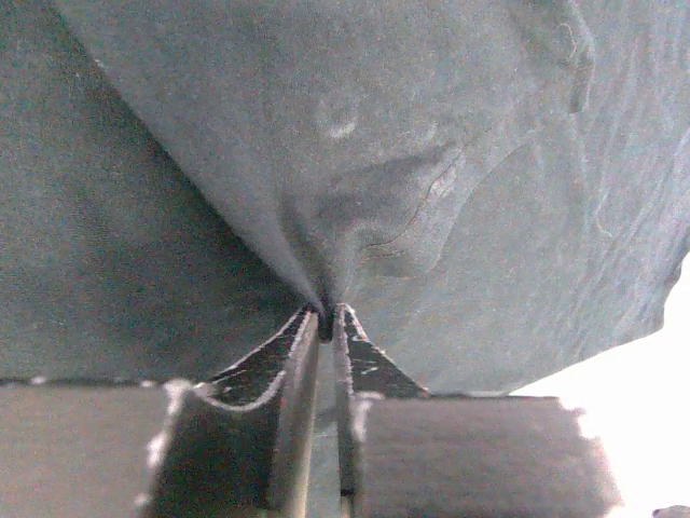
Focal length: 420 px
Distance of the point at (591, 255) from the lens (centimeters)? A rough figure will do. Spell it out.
Thirty-one centimetres

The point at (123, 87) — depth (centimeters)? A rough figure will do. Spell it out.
Ten centimetres

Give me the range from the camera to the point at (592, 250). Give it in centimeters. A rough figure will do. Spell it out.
Thirty-one centimetres

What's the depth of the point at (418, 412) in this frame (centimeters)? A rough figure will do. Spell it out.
Three centimetres

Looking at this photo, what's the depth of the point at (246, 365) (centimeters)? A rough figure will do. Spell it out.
Nine centimetres

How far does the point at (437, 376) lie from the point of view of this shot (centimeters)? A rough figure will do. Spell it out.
Twenty-four centimetres

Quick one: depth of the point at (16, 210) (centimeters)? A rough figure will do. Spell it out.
Ten centimetres

